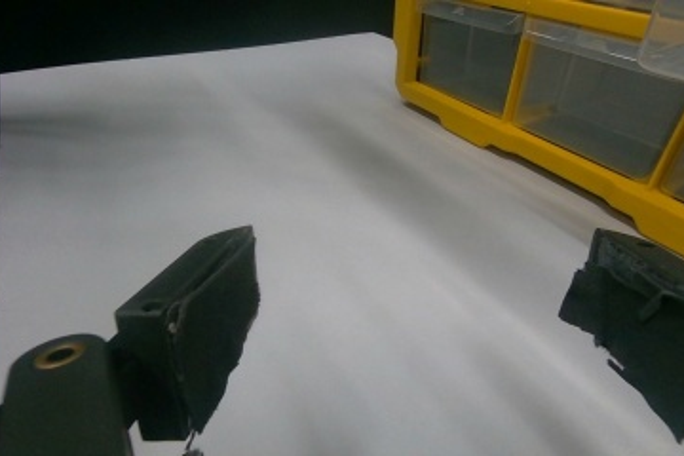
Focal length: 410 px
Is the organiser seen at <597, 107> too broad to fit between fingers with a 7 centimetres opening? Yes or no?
yes
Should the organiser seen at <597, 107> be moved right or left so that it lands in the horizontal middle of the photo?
left
